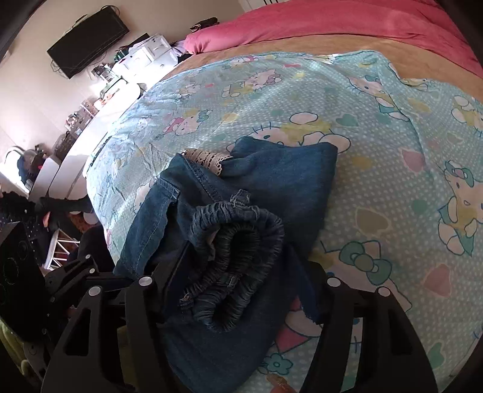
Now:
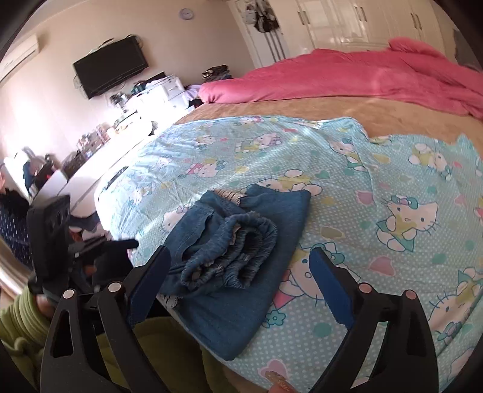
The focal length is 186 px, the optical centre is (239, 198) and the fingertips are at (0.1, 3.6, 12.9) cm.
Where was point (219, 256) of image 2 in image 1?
[188, 282]
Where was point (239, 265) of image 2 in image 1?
[218, 298]
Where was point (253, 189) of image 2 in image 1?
[243, 145]
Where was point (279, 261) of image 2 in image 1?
[289, 276]
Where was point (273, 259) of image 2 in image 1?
[278, 274]
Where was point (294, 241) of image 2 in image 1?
[313, 238]
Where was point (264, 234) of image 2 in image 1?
[262, 232]
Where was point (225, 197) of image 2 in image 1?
[201, 162]
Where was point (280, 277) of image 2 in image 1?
[289, 302]
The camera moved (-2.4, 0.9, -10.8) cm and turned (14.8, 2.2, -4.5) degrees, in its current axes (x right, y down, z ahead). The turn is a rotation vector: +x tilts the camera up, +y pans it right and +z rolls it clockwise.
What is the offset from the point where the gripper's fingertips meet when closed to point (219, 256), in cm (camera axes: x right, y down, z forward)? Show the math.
Match in image 1: (188, 282)
Lens distortion: large, but it mostly cancels out here
Corrected for the turn = (188, 282) rotated by (-14.8, -2.2, 4.5) degrees = (161, 345)
Shift in y = 345 - 256 = 89 px
Pixels from centre = 345 - 198 = 147 px
Depth = (focal length × move down - pixels from centre × move ahead) / shift = (186 × 0.9 - 147 × (-10.8)) / 89 = (167.4 - (-1587.6)) / 89 = 1755 / 89 = 19.7 cm
Right of the camera ≈ -2.2 cm
Down from the camera ≈ 6.4 cm
From the fingertips = (right, down, depth) - fingertips = (-2.2, 6.4, 19.7) - (0.1, 3.6, 12.9) = (-2.3, 2.8, 6.8) cm
If I closed now, would that point be between the fingertips? no
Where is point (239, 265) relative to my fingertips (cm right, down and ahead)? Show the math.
Match in image 1: (218, 298)
Lens distortion: large, but it mostly cancels out here
Corrected for the turn = (218, 298) rotated by (-14.8, -2.2, 4.5) degrees = (194, 370)
Shift in y = 370 - 265 = 105 px
Pixels from centre = 370 - 198 = 172 px
Depth = (focal length × move down - pixels from centre × move ahead) / shift = (186 × 0.9 - 172 × (-10.8)) / 105 = (167.4 - (-1857.6)) / 105 = 2025 / 105 = 19.3 cm
Right of the camera ≈ 0.0 cm
Down from the camera ≈ 7.3 cm
From the fingertips = (right, down, depth) - fingertips = (0.0, 7.3, 19.3) - (0.1, 3.6, 12.9) = (-0.1, 3.7, 6.4) cm
If I closed now, would that point be between the fingertips? no
